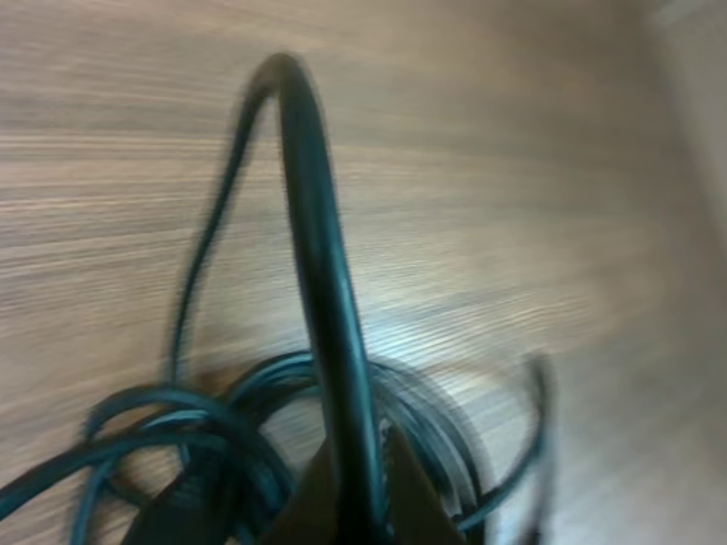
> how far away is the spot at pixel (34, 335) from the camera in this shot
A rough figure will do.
Maybe 16 cm.
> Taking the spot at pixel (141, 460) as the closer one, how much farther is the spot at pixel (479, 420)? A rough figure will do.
It's 11 cm farther away.
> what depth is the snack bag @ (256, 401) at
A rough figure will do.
I don't see the snack bag anywhere in the frame.
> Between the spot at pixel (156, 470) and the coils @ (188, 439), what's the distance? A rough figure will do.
Around 2 cm, point to point.
